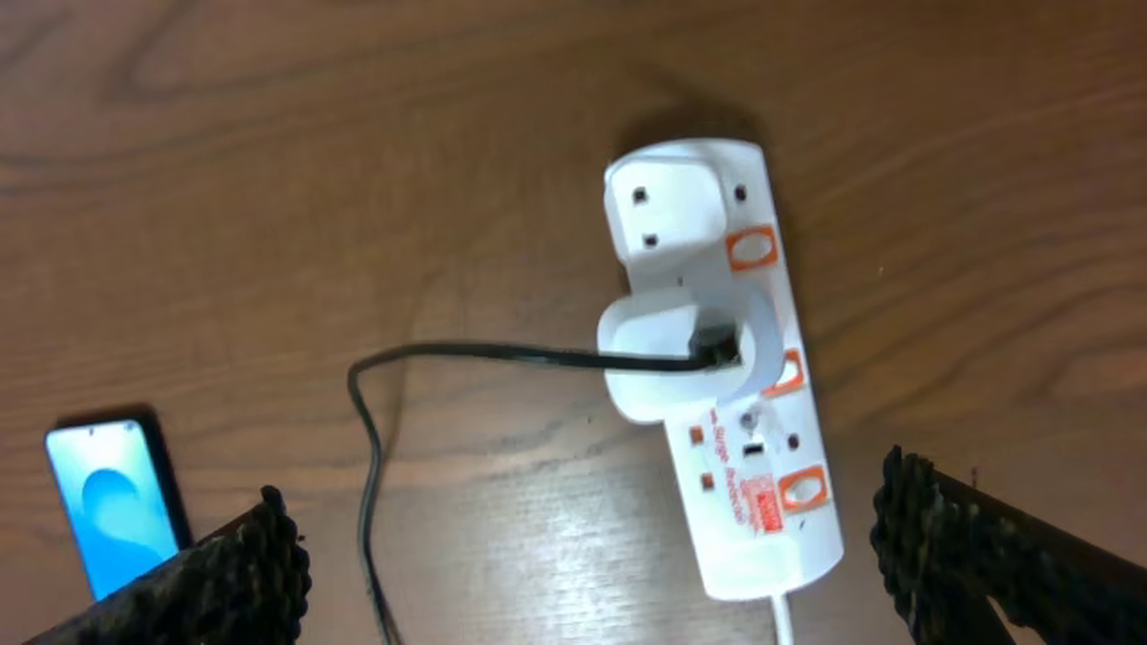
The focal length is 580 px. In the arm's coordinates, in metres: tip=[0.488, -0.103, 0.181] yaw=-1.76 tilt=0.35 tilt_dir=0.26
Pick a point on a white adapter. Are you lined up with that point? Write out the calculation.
White adapter: pixel (694, 230)
Spot straight below the gripper: (624, 372)
Gap right in the image ≈ 0.026 m
Gap up in the image ≈ 0.055 m
Image right, in the arm's axes = (cos(yaw), sin(yaw)) = (cos(-1.76), sin(-1.76)) = (-0.188, -0.982)
Image up, in the arm's axes = (-sin(yaw), cos(yaw)) = (0.982, -0.188)
Move = gap right * image right + gap up * image up = 0.026 * (-0.188, -0.982) + 0.055 * (0.982, -0.188) = (0.049, -0.036) m
Goal = tip + move = (0.488, -0.103) + (0.049, -0.036) = (0.537, -0.139) m
Distance to move = sqrt(0.049^2 + (-0.036)^2) = 0.061 m
Lined up (within 0.02 m)? 0.061 >= 0.02, so no
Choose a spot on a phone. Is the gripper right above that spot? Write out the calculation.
Phone: pixel (110, 459)
Spot straight below the gripper: (624, 372)
Gap right in the image ≈ -0.301 m
Gap up in the image ≈ -0.074 m
Image right, in the arm's axes = (cos(yaw), sin(yaw)) = (cos(-1.76), sin(-1.76)) = (-0.188, -0.982)
Image up, in the arm's axes = (-sin(yaw), cos(yaw)) = (0.982, -0.188)
Move = gap right * image right + gap up * image up = -0.301 * (-0.188, -0.982) + (-0.074) * (0.982, -0.188) = (-0.016, 0.309) m
Goal = tip + move = (0.488, -0.103) + (-0.016, 0.309) = (0.472, 0.206) m
Distance to move = sqrt((-0.016)^2 + 0.309^2) = 0.309 m
Lined up (within 0.02 m)? 0.309 >= 0.02, so no
